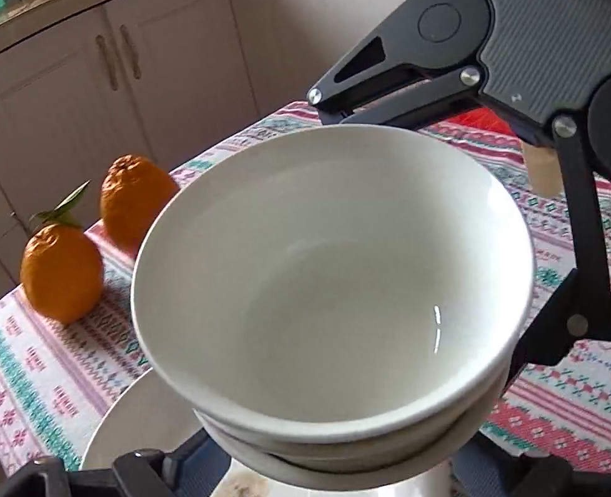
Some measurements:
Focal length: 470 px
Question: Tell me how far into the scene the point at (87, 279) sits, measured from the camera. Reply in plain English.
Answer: From the viewpoint of this photo, the point at (87, 279) is 36.1 cm away.

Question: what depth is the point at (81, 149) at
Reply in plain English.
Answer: In camera coordinates, the point at (81, 149) has a depth of 97.5 cm.

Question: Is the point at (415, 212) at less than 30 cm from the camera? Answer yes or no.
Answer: yes

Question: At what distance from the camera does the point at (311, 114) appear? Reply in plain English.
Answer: From the lens, the point at (311, 114) is about 62.8 cm away.

